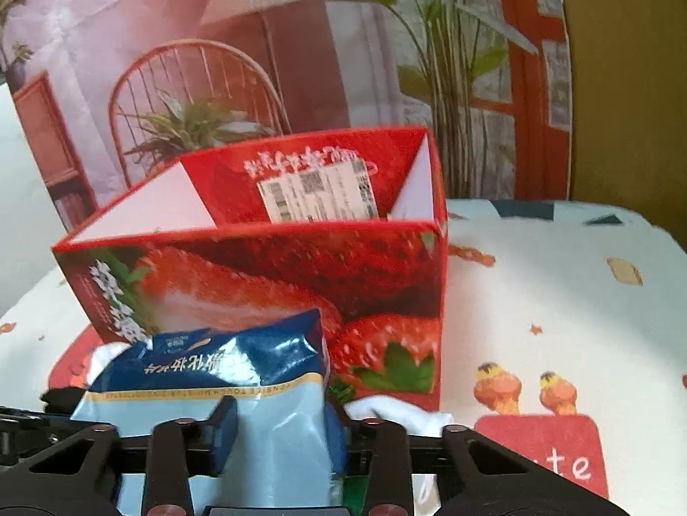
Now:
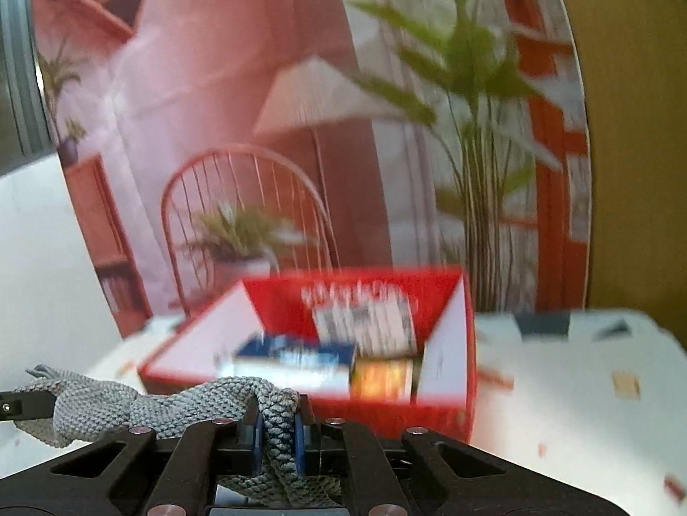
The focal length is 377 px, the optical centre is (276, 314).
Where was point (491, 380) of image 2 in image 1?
[467, 254]
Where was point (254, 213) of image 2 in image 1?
[204, 105]
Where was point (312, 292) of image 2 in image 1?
[256, 163]
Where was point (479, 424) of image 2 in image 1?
[457, 298]
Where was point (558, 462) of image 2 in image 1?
[555, 345]
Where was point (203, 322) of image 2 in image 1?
[134, 196]
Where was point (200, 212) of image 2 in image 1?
[148, 112]
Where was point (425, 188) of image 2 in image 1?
[386, 68]
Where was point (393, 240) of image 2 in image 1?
[354, 123]
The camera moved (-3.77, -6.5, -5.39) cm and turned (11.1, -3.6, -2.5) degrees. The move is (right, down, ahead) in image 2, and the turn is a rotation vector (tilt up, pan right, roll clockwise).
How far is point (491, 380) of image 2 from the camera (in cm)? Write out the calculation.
Same point in image 1: (467, 254)
Lens distortion: too large to triangulate
Depth ≈ 41.0 cm
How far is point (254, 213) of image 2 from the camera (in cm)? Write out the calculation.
Same point in image 1: (204, 105)
Lens distortion: too large to triangulate
Depth ≈ 76.8 cm
